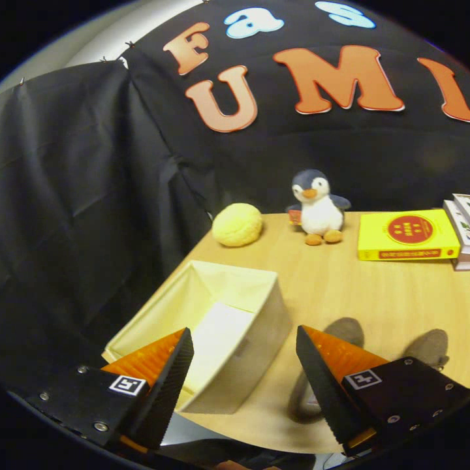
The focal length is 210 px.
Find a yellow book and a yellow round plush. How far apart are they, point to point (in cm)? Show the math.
Yellow book: pixel (405, 235), depth ≈ 40.8 cm
Yellow round plush: pixel (237, 224), depth ≈ 63.1 cm
Difference across the image ≈ 41.1 cm
Depth difference = 63.1 − 40.8 = 22.3 cm
Total distance = √(difference across the image² + depth difference²) = √(41.1² + 22.3²) = 46.8 cm
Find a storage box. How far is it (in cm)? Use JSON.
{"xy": [219, 299], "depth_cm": 46.7}
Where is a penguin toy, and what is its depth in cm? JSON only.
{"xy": [321, 206], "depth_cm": 53.9}
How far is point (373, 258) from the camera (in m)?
0.446
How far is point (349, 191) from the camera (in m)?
0.684
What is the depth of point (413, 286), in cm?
34.4
